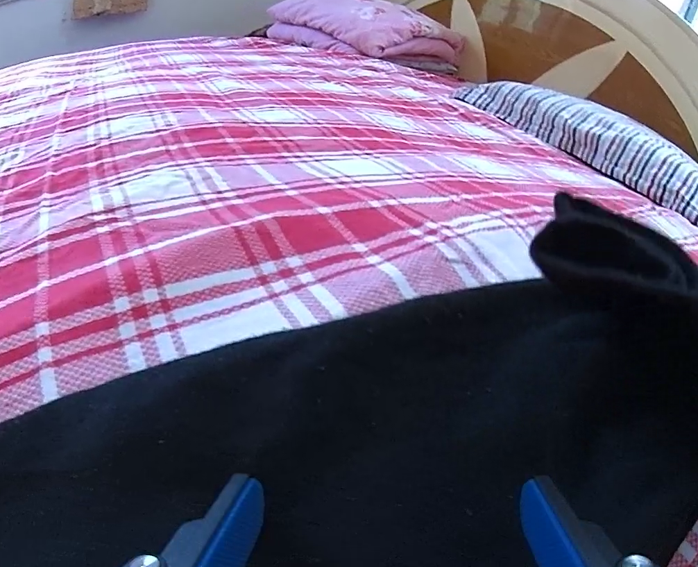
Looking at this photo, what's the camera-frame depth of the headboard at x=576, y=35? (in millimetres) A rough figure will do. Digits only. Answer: 887
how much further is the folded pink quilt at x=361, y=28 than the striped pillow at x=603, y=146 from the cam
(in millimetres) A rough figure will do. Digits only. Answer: 389
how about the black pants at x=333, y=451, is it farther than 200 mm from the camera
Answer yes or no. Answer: No
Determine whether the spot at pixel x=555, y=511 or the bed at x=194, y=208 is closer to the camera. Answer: spot at pixel x=555, y=511
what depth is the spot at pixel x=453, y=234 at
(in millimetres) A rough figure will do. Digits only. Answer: 240
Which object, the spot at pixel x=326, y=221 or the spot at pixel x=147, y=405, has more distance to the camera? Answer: spot at pixel x=326, y=221
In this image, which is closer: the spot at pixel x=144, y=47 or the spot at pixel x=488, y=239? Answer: spot at pixel x=488, y=239
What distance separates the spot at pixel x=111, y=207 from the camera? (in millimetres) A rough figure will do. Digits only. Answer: 233
